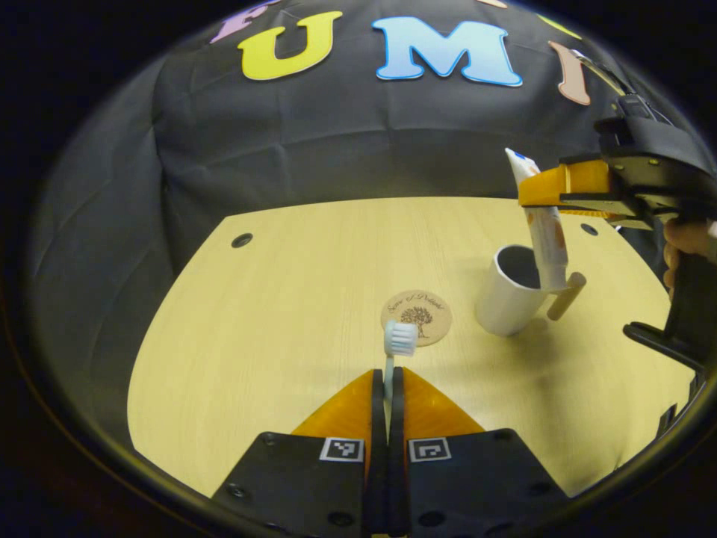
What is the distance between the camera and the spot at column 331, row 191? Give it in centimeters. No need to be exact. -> 70 cm.
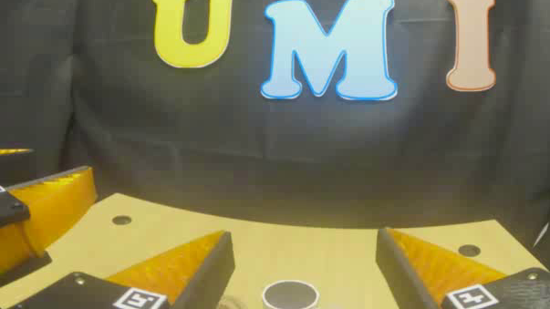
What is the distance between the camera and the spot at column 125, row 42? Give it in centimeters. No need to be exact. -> 89 cm.
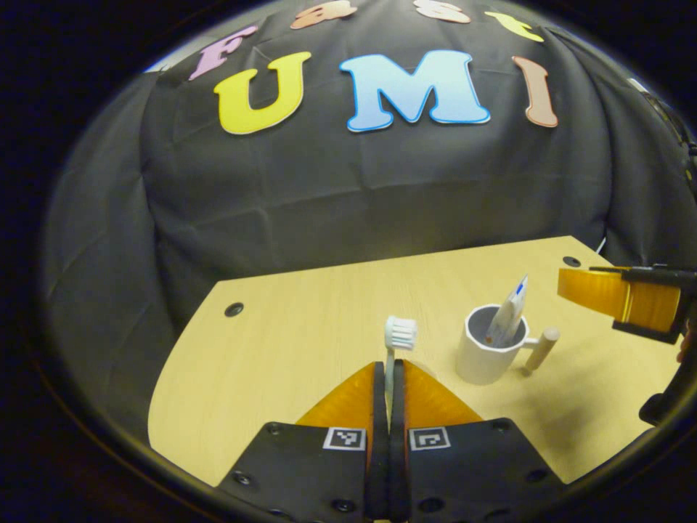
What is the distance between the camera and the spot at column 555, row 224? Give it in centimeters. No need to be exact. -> 63 cm.
